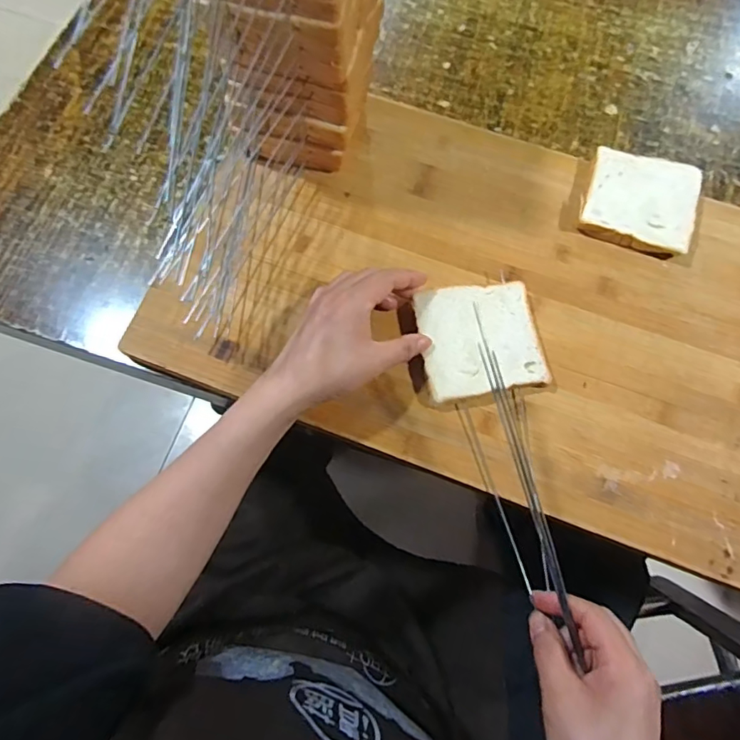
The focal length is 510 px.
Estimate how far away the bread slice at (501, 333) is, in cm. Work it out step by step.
Endpoints: (422, 357), (546, 358)
Real size ≈ 10.4 cm
Size in the image = √((546 - 422)² + (358 - 357)²) = 124 px
Depth = focal length · real size / size in the image = 510 · 10.4 / 124 = 42.8 cm
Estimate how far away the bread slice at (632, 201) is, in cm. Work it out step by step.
Endpoints: (586, 189), (697, 216)
Real size ≈ 10.8 cm
Size in the image = √((697 - 586)² + (216 - 189)²) = 114 px
Depth = focal length · real size / size in the image = 510 · 10.8 / 114 = 48.3 cm
